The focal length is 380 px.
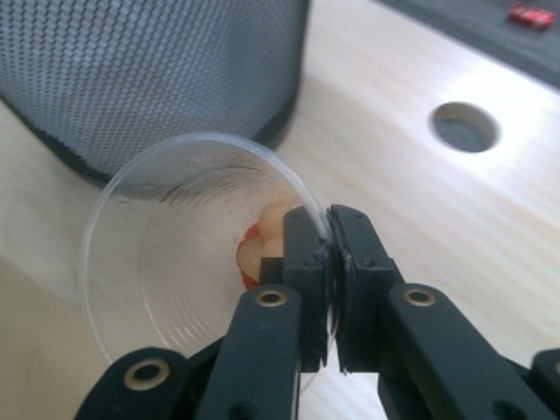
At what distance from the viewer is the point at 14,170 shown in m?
0.262

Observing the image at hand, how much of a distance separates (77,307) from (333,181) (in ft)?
0.566

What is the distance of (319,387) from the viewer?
0.194 meters

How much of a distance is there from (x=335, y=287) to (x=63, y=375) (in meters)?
0.178

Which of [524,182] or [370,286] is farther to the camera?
[524,182]

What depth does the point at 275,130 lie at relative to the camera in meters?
0.259

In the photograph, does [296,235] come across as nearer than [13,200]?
Yes

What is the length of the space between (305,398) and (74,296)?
141mm

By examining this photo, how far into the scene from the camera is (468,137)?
277mm

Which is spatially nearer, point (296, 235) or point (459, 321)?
point (459, 321)

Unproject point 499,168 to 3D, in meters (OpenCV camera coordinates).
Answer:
(0.153, -0.029, 0.261)

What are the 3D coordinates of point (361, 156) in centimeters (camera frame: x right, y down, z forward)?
(5.7, -3.8, 26.6)

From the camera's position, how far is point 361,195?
0.824ft

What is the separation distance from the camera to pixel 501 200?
0.816 feet

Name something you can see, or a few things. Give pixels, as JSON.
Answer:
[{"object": "clear plastic cup", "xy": [179, 254]}]

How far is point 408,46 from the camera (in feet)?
1.063

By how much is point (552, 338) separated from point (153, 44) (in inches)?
9.88

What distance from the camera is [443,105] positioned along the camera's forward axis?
0.291 m
